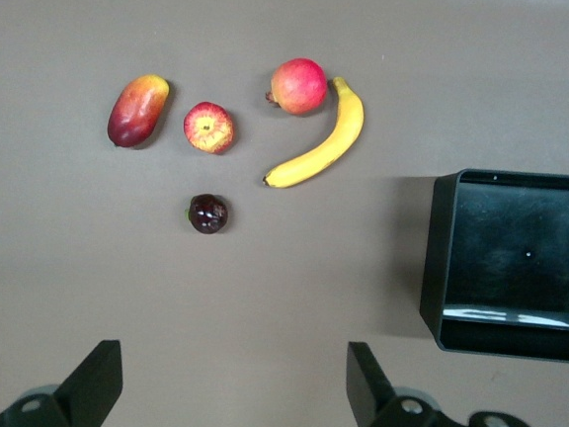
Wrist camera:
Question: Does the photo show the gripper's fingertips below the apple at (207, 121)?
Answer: Yep.

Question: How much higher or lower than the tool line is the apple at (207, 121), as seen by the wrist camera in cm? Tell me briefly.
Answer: Around 16.3 centimetres up, I think.

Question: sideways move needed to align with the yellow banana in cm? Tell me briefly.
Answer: My estimate is 7.1 centimetres right.

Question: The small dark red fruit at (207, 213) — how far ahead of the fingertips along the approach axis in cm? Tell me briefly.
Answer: The small dark red fruit at (207, 213) is 40.5 centimetres ahead.

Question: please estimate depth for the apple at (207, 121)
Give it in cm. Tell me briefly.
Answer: The apple at (207, 121) sits about 53.9 centimetres away.

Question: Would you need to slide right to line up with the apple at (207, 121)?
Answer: nope

